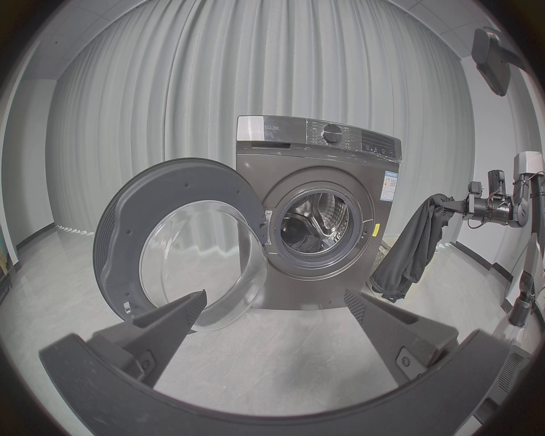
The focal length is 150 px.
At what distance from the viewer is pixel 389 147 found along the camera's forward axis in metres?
0.403

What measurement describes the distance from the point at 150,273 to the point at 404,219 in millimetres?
1669

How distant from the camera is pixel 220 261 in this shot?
1.201 ft

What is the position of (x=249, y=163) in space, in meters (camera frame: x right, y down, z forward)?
(-0.073, -0.170, 0.446)

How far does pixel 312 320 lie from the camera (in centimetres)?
62.5

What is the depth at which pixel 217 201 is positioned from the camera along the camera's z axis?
311mm

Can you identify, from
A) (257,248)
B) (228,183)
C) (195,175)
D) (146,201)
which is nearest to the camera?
(146,201)

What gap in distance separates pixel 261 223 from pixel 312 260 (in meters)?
0.299

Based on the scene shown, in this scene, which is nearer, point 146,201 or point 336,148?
point 146,201

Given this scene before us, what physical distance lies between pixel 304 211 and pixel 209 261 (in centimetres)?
59.3

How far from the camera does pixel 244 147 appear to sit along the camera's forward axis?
1.400ft

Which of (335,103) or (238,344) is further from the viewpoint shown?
(335,103)

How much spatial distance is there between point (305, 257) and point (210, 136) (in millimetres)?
937

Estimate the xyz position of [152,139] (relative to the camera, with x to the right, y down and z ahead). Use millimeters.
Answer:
(-867, -569, 809)

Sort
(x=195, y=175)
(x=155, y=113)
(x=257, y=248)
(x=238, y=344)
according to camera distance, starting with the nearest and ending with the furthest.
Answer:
(x=195, y=175) < (x=257, y=248) < (x=238, y=344) < (x=155, y=113)

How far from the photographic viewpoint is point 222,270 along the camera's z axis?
1.238ft

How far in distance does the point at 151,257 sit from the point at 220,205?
0.176 metres

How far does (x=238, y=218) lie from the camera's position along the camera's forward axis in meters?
0.372

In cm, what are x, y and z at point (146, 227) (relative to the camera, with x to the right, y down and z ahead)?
(-21.3, 1.7, 20.2)

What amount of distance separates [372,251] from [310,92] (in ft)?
3.235

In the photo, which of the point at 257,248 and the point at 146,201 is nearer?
the point at 146,201

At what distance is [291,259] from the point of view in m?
0.569

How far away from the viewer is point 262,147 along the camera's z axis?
0.426m
